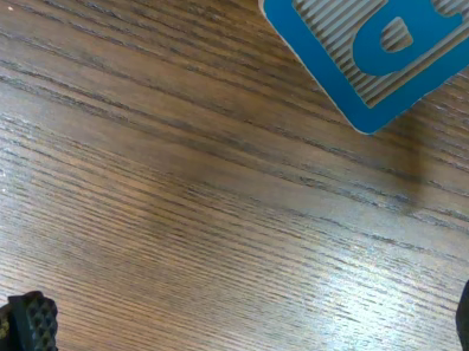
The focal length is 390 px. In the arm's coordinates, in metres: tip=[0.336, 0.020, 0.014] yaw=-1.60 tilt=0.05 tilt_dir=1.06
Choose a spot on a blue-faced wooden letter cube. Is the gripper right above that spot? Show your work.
Blue-faced wooden letter cube: at (387, 25)
Where the gripper would land: (245, 253)
Gap right in the image ≈ 0.022 m
Gap up in the image ≈ 0.068 m
Image right, in the arm's axes = (cos(yaw), sin(yaw)) = (cos(-1.60), sin(-1.60)) = (-0.029, -1.000)
Image up, in the arm's axes = (-sin(yaw), cos(yaw)) = (1.000, -0.029)
Move = gap right × image right + gap up × image up = 0.022 × (-0.029, -1.000) + 0.068 × (1.000, -0.029) = (0.067, -0.024) m
Target = tip + move = (0.336, 0.020) + (0.067, -0.024) = (0.403, -0.004) m
Length of the move = √(0.067² + (-0.024)²) = 0.071 m
Lined up (within 0.02 m)? 0.071 ≥ 0.02, so no
